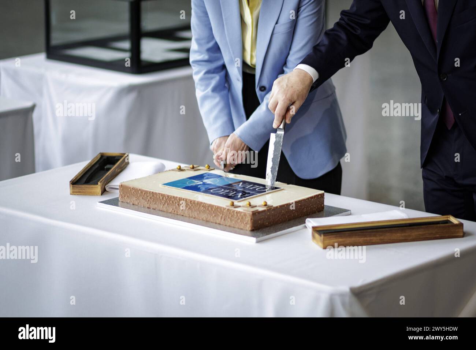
- the wooden tray @ (387, 231) z distance from camera: 2.46 m
- the rectangular cake depth estimate: 2.59 m
- viewer distance to the spot at pixel (21, 257): 2.72 m
- the white folded napkin @ (356, 218) distance from lens: 2.54 m
